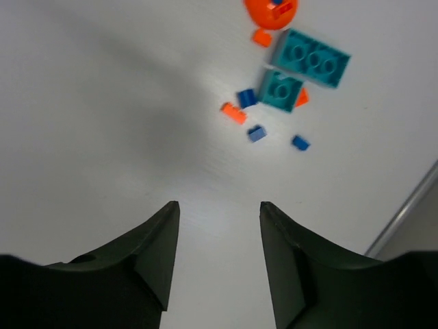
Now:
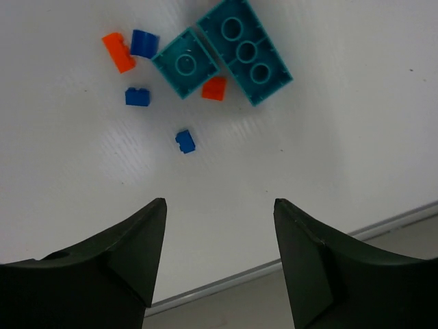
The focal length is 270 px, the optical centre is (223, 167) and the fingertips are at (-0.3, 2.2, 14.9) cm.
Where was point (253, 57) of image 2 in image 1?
[319, 59]
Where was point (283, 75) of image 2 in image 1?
[343, 57]
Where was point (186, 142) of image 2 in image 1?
[302, 142]
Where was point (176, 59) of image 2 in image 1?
[275, 92]
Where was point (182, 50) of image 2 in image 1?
[276, 84]
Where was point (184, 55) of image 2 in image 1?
[279, 86]
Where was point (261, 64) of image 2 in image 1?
[326, 60]
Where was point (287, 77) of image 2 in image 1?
[346, 57]
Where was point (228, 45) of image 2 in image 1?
[300, 63]
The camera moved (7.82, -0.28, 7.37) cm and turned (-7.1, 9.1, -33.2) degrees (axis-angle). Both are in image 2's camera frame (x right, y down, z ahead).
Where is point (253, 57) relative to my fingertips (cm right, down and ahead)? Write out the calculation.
Same point in image 1: (319, 59)
Lens distortion: small
Corrected for the turn = (319, 59) rotated by (7.1, -9.1, 33.2) degrees = (329, 87)
Parallax in x = 329 - 253 = 76 px
Pixels from centre = 329 - 223 = 106 px
Depth = (focal length * move right - pixels from centre * move ahead) / parallax = (270 * 7.82 - 106 * 7.37) / 76 = (2111.4 - 781.22) / 76 = 1330.18 / 76 = 17.5 cm
Right of the camera = (x - centre x) * depth / focal length = (253 - 223) * 17.5 / 270 = 1.9 cm
Down from the camera = (y - centre y) * depth / focal length = (57 - 167) * 17.5 / 270 = -7.1 cm
From the fingertips = (right, down, depth) - fingertips = (1.9, -7.1, 17.5) - (-0.3, 2.2, 14.9) = (2.2, -9.3, 2.6) cm
Would closing now pinch that exact spot? no
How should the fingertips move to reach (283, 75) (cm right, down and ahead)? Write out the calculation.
Same point in image 1: (343, 57)
Lens distortion: small
Corrected for the turn = (343, 57) rotated by (7.1, -9.1, 33.2) degrees = (348, 99)
Parallax in x = 348 - 283 = 65 px
Pixels from centre = 348 - 223 = 125 px
Depth = (focal length * move right - pixels from centre * move ahead) / parallax = (270 * 7.82 - 125 * 7.37) / 65 = (2111.4 - 921.25) / 65 = 1190.15 / 65 = 18.3 cm
Right of the camera = (x - centre x) * depth / focal length = (283 - 223) * 18.3 / 270 = 4.1 cm
Down from the camera = (y - centre y) * depth / focal length = (75 - 167) * 18.3 / 270 = -6.2 cm
From the fingertips = (right, down, depth) - fingertips = (4.1, -6.2, 18.3) - (-0.3, 2.2, 14.9) = (4.4, -8.4, 3.4) cm
Would closing now pinch that exact spot? no
